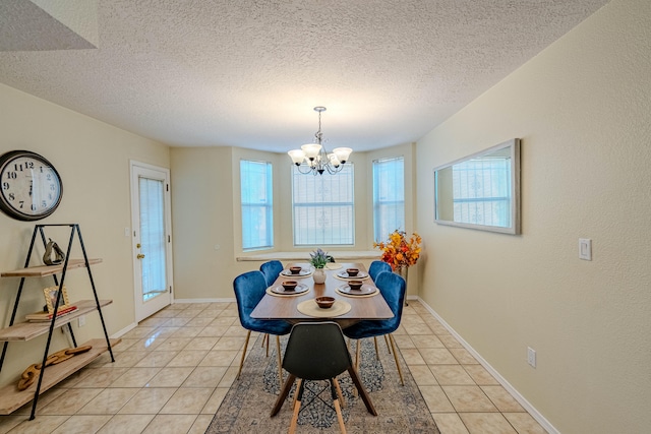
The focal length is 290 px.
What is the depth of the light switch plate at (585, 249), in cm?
160.1
